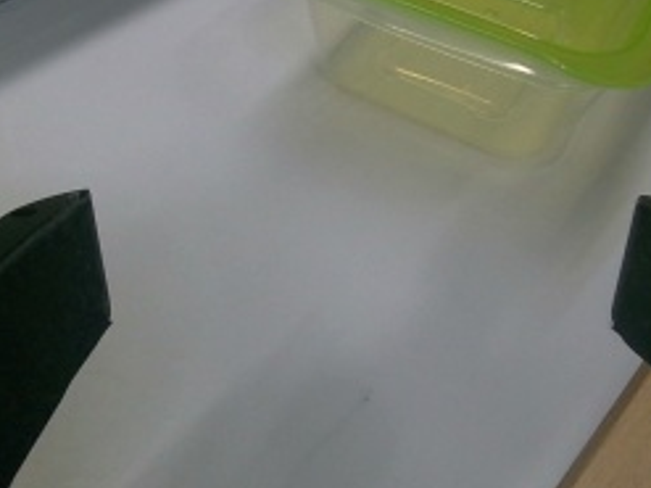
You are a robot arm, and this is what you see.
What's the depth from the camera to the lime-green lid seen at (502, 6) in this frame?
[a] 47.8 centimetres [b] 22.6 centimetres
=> [b] 22.6 centimetres
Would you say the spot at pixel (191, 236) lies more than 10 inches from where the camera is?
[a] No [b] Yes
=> [a] No
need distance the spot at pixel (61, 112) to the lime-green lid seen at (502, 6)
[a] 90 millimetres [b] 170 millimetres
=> [b] 170 millimetres
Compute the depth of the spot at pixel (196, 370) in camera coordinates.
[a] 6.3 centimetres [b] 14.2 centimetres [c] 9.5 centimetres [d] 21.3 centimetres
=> [b] 14.2 centimetres
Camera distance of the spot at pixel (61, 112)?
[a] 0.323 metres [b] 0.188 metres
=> [b] 0.188 metres
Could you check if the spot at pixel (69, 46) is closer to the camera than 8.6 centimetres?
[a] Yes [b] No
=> [b] No
